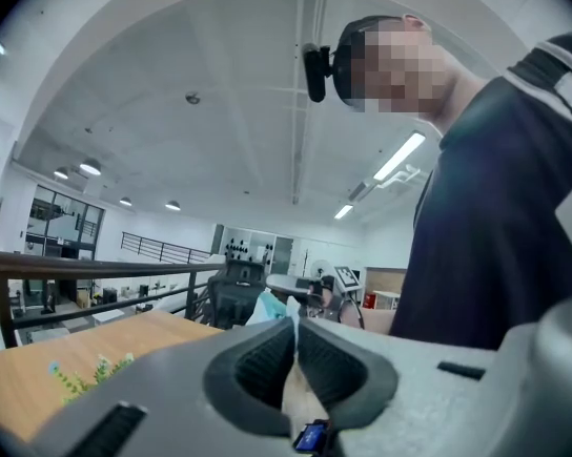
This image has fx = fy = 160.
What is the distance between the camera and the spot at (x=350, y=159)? 125.0 in, roughly.
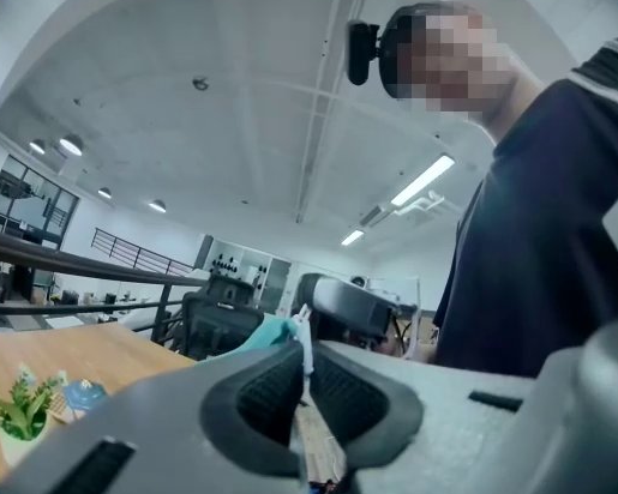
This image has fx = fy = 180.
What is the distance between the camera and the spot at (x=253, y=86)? 77.5 in, roughly.
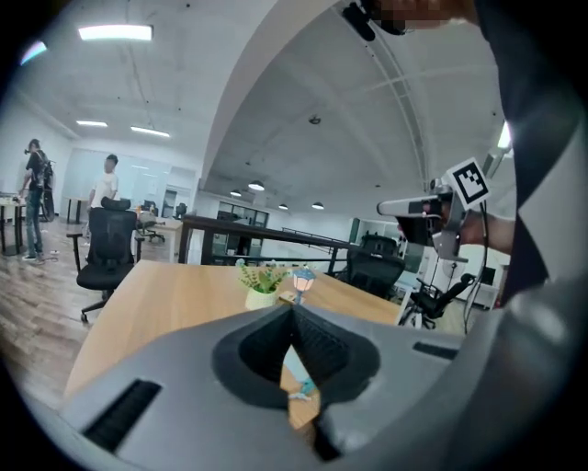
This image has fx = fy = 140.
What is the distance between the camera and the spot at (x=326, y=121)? 95.9 in, roughly.
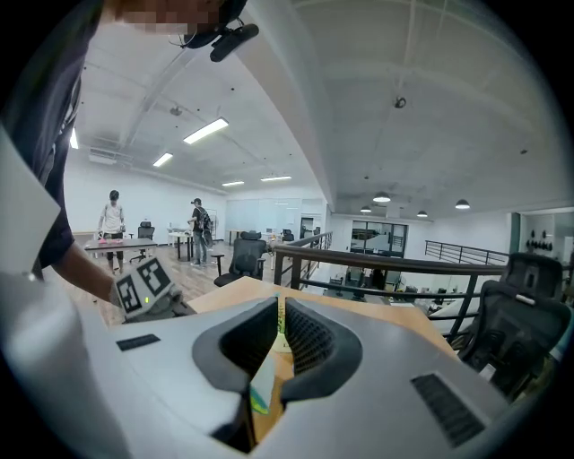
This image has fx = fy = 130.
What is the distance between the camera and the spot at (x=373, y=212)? 227.1 in, roughly.
